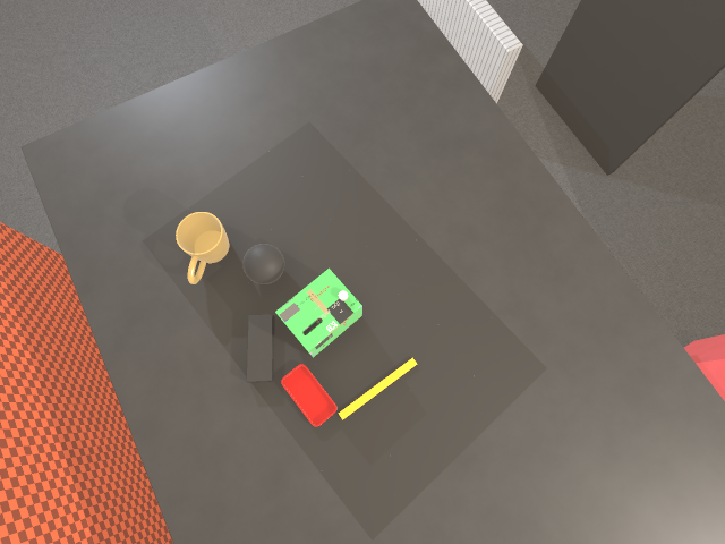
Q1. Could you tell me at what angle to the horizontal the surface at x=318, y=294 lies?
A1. 0°

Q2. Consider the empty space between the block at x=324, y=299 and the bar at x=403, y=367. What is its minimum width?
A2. 9 cm

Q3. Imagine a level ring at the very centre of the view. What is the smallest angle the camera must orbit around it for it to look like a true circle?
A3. 17°

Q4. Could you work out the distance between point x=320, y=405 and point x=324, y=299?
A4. 17 cm

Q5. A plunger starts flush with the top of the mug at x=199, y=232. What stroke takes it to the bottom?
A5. 6 cm

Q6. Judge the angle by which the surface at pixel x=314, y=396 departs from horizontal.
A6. 0°

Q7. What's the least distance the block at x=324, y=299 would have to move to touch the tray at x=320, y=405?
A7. 2 cm

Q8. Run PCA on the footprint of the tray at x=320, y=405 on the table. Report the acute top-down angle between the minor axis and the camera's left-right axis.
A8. 41°

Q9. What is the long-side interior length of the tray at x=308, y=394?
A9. 9 cm

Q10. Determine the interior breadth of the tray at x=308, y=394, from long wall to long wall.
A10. 4 cm

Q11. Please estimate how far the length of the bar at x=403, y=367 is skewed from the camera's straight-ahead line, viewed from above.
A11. 53°

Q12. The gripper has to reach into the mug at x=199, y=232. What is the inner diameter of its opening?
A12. 7 cm

